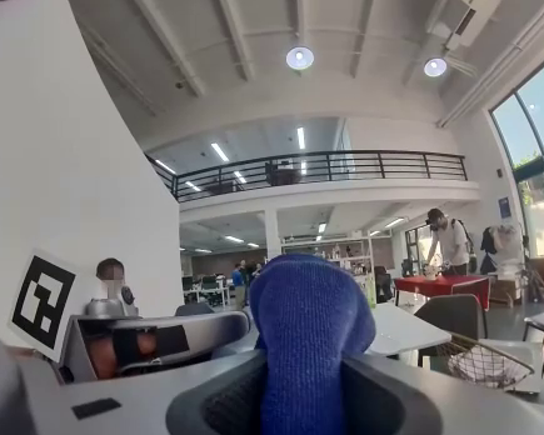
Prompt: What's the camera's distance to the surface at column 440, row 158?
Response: Its depth is about 3892 millimetres.

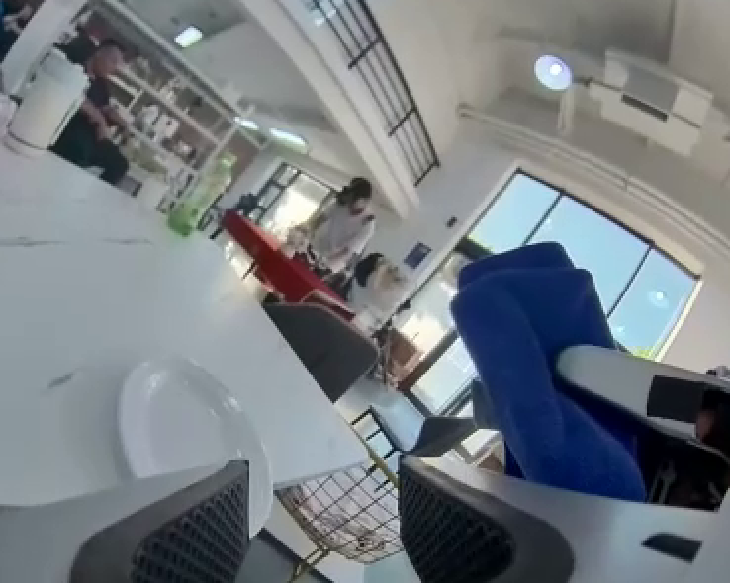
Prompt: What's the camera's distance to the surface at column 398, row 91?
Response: Its depth is about 4180 millimetres.

